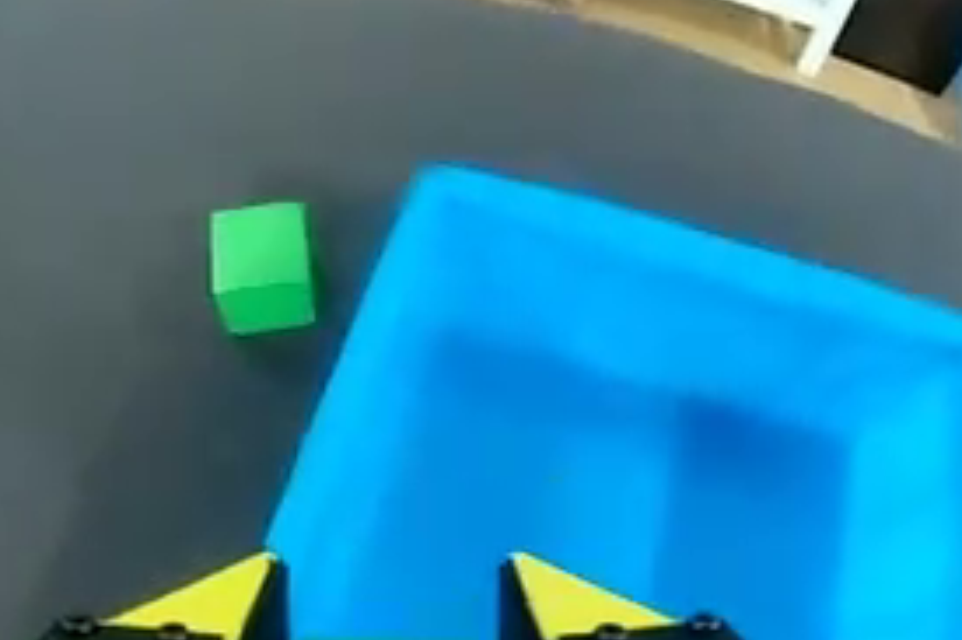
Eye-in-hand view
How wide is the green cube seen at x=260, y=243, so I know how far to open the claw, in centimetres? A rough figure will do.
Approx. 3 cm
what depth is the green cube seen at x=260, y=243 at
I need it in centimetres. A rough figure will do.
Approx. 23 cm
